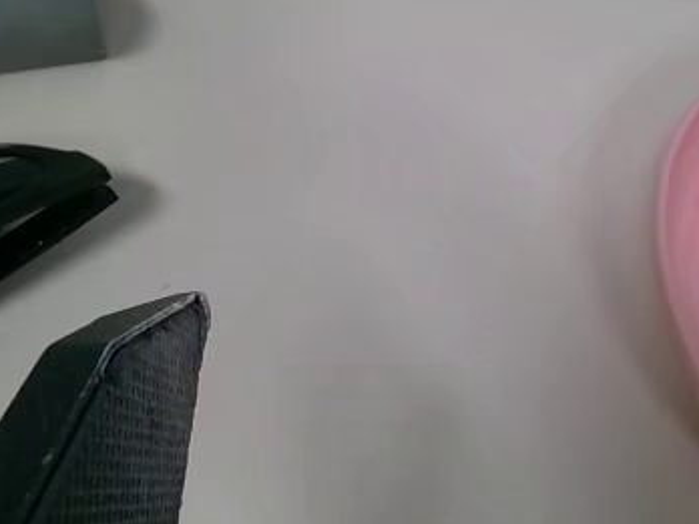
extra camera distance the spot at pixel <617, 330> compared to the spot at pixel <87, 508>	13.5 cm.
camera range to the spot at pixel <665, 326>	20.4 cm.
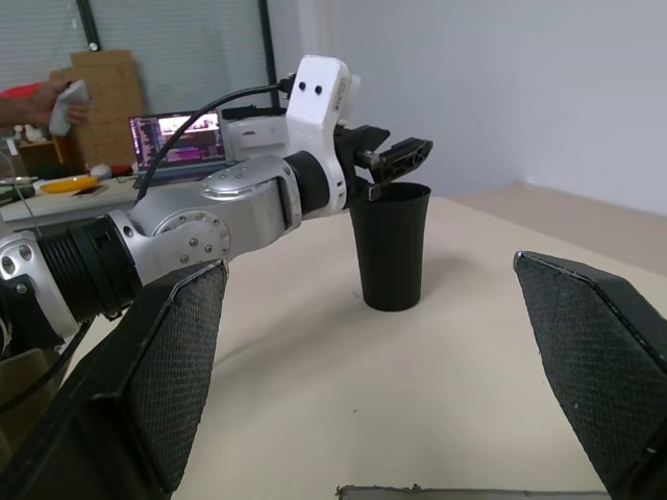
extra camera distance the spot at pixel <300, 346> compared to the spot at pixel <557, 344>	28.4 cm.
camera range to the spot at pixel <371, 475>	23.6 cm.
